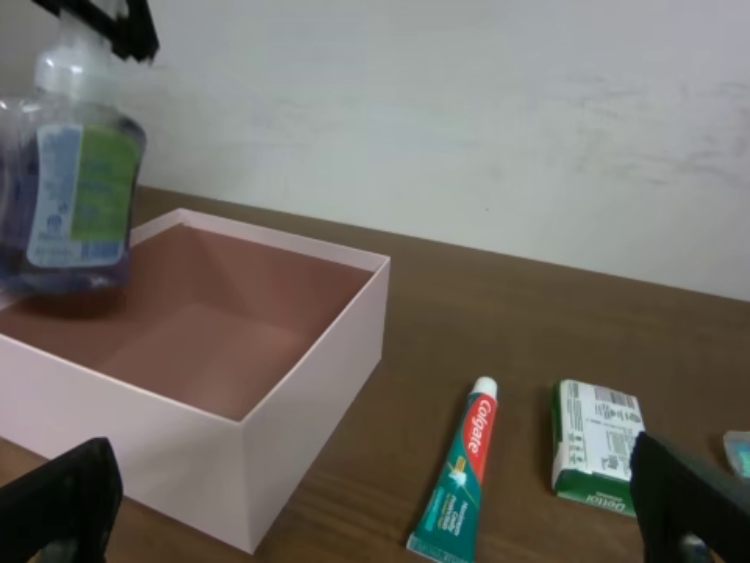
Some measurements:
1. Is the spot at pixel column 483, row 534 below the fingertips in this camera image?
Yes.
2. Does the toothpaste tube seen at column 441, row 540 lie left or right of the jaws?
That's right.
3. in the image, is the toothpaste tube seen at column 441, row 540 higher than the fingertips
No.
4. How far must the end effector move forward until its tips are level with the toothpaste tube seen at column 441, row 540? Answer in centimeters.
11.1 centimeters.
